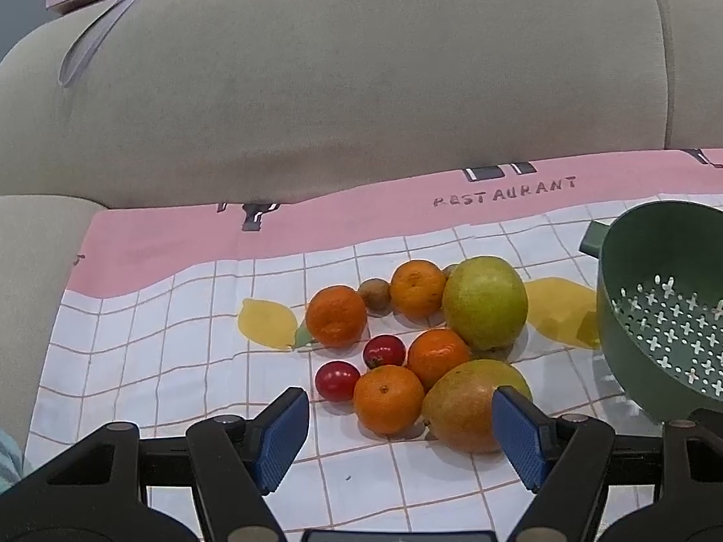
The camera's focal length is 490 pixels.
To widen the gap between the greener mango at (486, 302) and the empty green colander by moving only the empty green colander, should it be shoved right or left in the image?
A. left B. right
B. right
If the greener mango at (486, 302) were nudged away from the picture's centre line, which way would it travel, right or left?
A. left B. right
B. right
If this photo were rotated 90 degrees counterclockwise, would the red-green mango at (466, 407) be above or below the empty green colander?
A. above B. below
B. below
